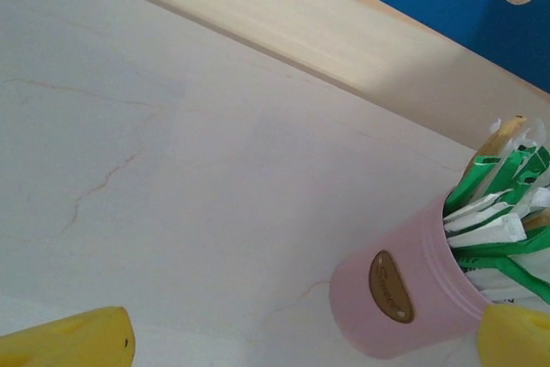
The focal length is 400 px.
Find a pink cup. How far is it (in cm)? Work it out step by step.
Location: (403, 297)
Edges: (383, 240), (426, 345)
Apparent span = sqrt((426 - 383)^2 + (345 - 240)^2) = 113 px
Real span: about 8.8 cm
Depth = focal length * real span / apparent span = 400 * 8.8 / 113 = 31.2 cm
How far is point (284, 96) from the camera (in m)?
0.51
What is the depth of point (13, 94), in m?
0.35
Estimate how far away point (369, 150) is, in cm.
52.4
